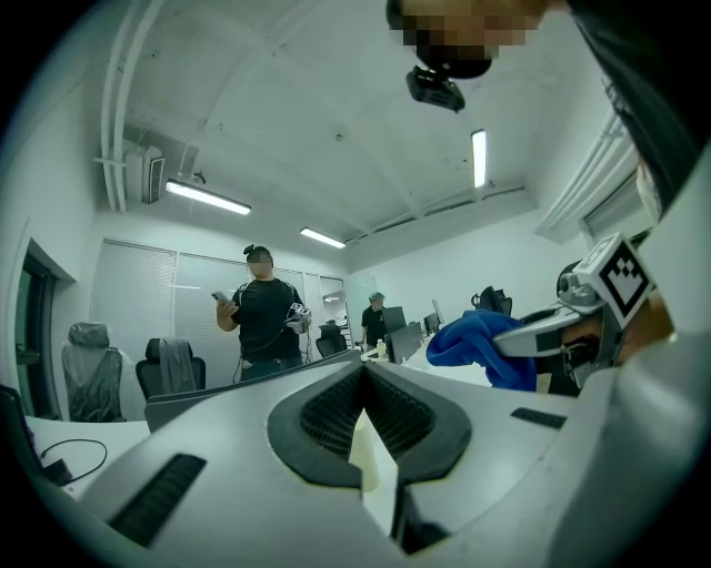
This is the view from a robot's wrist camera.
### what is distance of the cloth at <477, 345> to the camera
Roughly is fine. Don't use digits.
Sixteen centimetres

### In this picture, how far from the camera is the spot at pixel <301, 265>? Roughly is fine. Don't use digits.
Three hundred thirty-five centimetres

### Who is nearer to the camera, the spot at pixel <432, 150> or the spot at pixel <249, 233>?
The spot at pixel <432, 150>

### how far between the spot at pixel <419, 272> and the cloth at <477, 345>
Roughly is fine. Don't use digits.
Three hundred sixty-six centimetres

### Is the spot at pixel <470, 194> nearer than 200 centimetres to the camera or not? Write 1 for yes and 0 for no.
0

### distance from camera to the spot at pixel <344, 226>? Roughly is fine. Don't use digits.
Four hundred one centimetres

### Camera distance of the spot at pixel <278, 350>? Roughly is fine. Don't use digits.
One hundred two centimetres

### From this vantage point, how far off is the spot at pixel <419, 272>? Roughly is fine. Don't use digits.
Three hundred sixty centimetres

